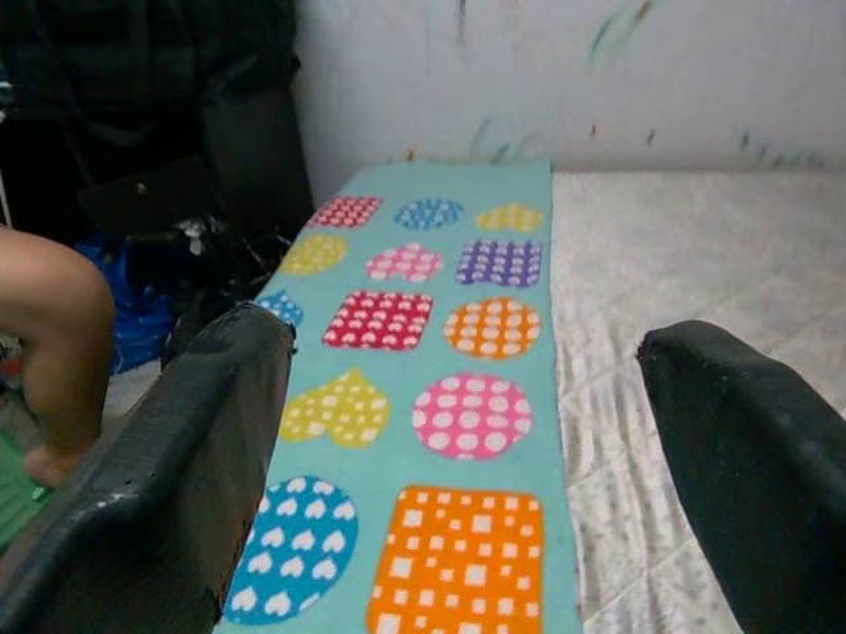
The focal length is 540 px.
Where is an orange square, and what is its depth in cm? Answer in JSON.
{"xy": [463, 555], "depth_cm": 46.6}
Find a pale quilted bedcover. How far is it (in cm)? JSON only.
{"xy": [742, 251], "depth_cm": 85.7}
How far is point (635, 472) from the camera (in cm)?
53.0
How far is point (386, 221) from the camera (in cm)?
102.0
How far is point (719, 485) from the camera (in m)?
0.077
